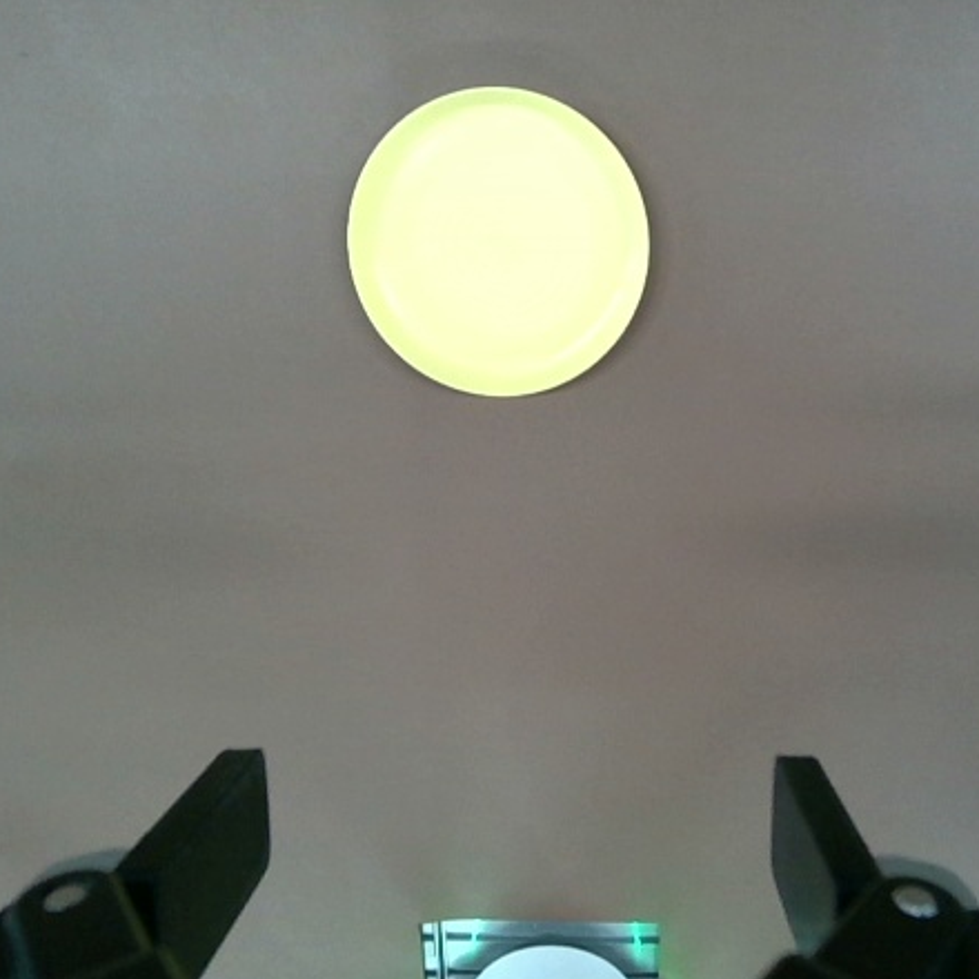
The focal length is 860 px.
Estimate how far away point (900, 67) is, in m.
0.51
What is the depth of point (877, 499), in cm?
58.8
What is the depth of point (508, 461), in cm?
58.5
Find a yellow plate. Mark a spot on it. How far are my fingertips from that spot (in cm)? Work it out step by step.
Where the fingertips would meet: at (529, 777), depth ~ 16.4 cm
Yellow plate: at (499, 236), depth ~ 54.0 cm
Ahead = object depth - fingertip depth = 54.0 - 16.4 = 37.6 cm
Right of the fingertips ~ -4.4 cm
Down from the fingertips ~ -20.2 cm
Straight-line distance = sqrt(ahead**2 + right**2 + down**2) = sqrt(37.6**2 + (-4.4)**2 + (-20.2)**2) = 42.9 cm
